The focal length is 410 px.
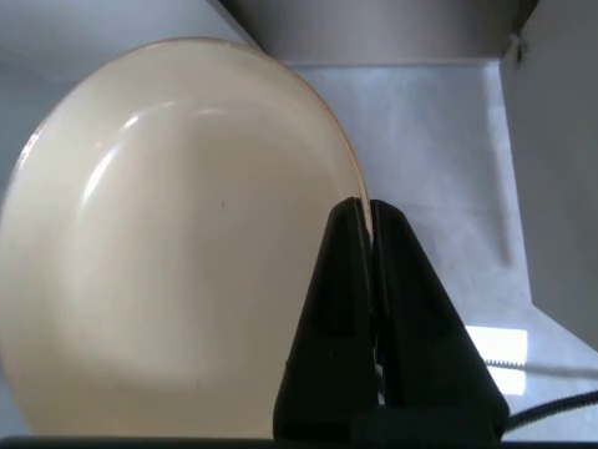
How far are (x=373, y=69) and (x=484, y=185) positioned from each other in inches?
12.51

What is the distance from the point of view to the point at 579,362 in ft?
2.315

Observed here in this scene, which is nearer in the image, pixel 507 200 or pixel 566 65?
pixel 566 65

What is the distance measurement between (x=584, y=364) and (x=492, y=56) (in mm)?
577

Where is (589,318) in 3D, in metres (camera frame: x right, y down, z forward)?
(0.322, 0.105, 0.422)

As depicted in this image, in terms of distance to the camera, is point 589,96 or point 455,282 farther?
point 455,282

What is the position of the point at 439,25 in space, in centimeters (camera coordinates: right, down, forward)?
(23.0, -32.7, 64.9)

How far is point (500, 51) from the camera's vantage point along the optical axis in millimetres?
626

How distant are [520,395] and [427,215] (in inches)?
15.09

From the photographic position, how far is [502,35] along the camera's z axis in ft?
2.026

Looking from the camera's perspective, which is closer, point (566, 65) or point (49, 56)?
point (566, 65)

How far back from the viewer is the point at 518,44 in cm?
53.7

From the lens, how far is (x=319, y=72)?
834mm

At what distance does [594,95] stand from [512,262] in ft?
1.487

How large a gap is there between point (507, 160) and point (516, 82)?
8.16 inches

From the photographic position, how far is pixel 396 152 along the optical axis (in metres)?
0.795

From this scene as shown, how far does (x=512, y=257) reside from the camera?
2.419 feet

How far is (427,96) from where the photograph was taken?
0.780 m

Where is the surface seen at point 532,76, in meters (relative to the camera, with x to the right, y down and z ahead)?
(0.301, -0.191, 0.498)

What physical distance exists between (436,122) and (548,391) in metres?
0.549

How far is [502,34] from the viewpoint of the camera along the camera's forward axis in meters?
0.617
